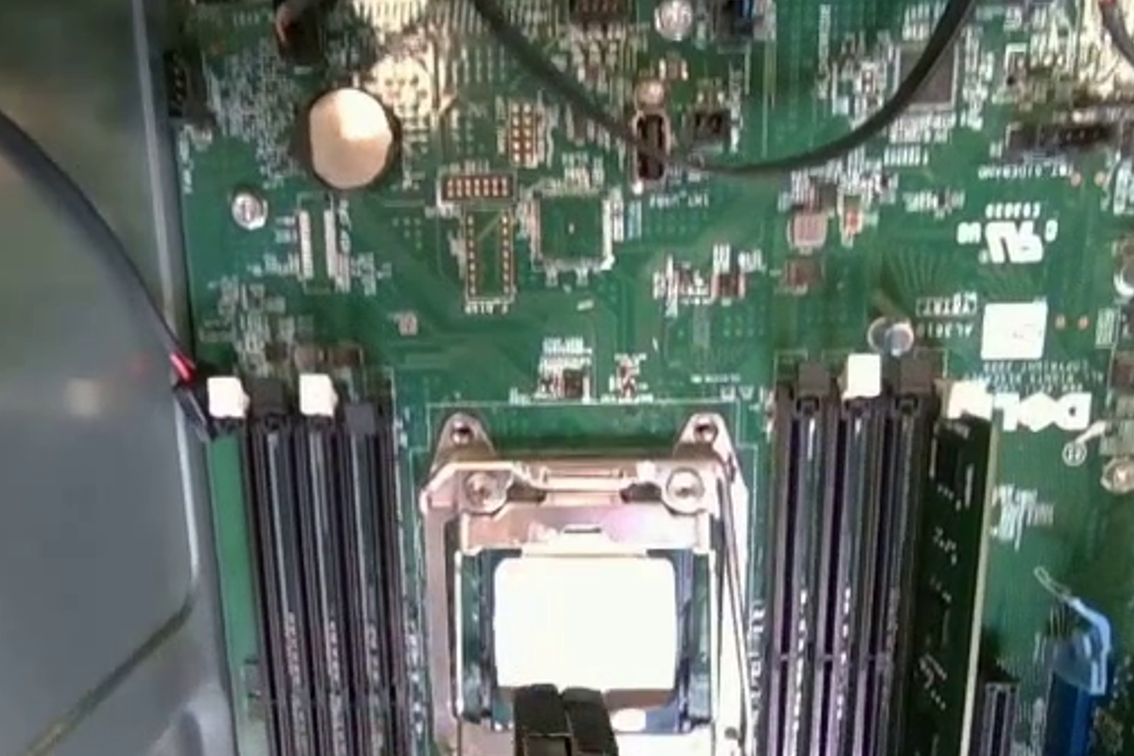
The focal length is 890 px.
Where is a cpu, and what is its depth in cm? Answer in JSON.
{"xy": [588, 619], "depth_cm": 20.7}
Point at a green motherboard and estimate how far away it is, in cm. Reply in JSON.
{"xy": [516, 250], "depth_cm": 19.8}
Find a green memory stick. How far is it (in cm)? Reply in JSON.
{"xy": [948, 583], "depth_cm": 18.5}
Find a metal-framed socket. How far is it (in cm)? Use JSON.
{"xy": [464, 498], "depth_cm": 20.5}
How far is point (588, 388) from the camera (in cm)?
20.4
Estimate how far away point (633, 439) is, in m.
0.205
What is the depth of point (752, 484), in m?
0.205
